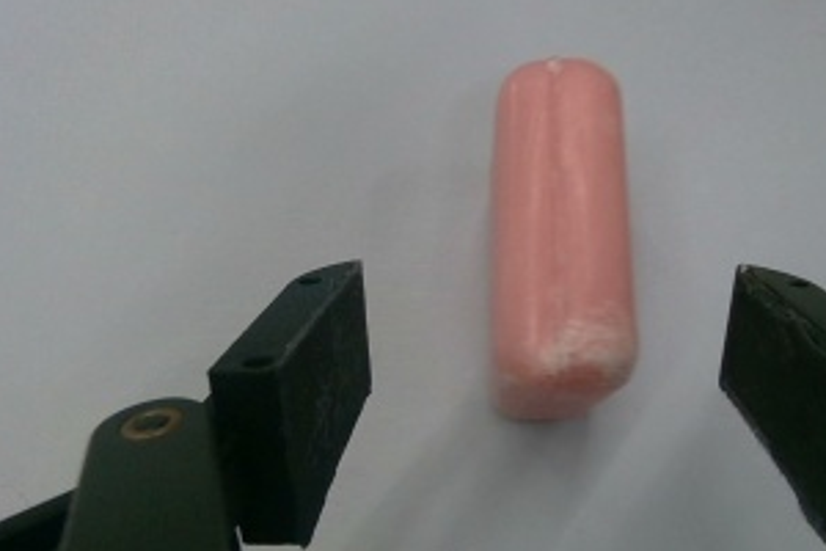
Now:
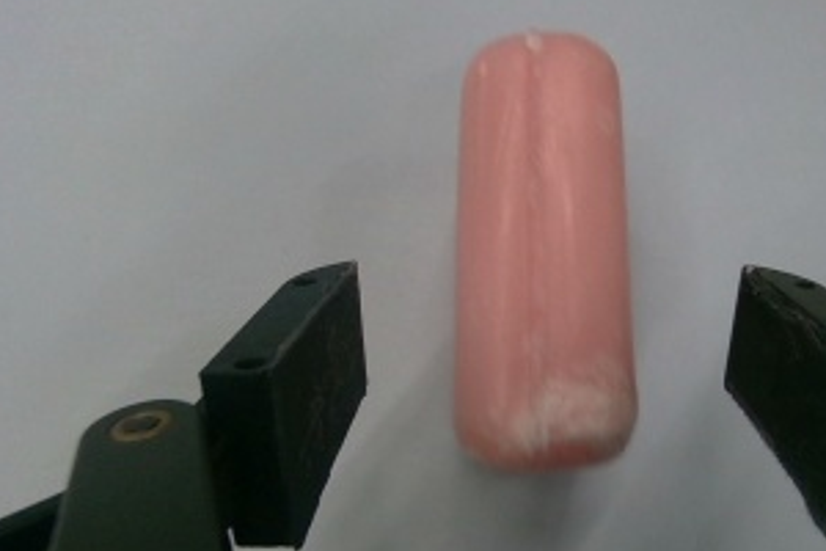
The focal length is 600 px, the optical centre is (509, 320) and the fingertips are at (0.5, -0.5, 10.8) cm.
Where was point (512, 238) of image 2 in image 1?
[538, 213]
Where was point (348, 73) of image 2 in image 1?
[391, 95]
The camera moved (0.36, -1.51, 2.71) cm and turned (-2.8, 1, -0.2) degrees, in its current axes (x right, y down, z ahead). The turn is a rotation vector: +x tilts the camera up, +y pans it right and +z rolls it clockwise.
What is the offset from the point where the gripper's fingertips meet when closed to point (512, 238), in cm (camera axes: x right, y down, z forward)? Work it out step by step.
Match in image 1: (538, 213)
Lens distortion: small
Without the rotation = (538, 213) rotated by (2.8, -1, 0.2) degrees = (528, 183)
Shift in y = 183 - 238 = -55 px
Pixels from centre = 183 - 320 = -137 px
Depth = (focal length * move down - pixels from centre * move ahead) / shift = (600 * (-1.51) - (-137) * 2.71) / (-55) = (-906 - (-371.27)) / (-55) = -534.73 / (-55) = 9.7 cm
Right of the camera = (x - centre x) * depth / focal length = (512 - 509) * 9.7 / 600 = 0.0 cm
Down from the camera = (y - centre y) * depth / focal length = (238 - 320) * 9.7 / 600 = -1.3 cm
From the fingertips = (right, down, depth) - fingertips = (0.0, -1.3, 9.7) - (0.5, -0.5, 10.8) = (-0.5, -0.8, -1.1) cm
Would the fingertips close on that exact spot? maybe
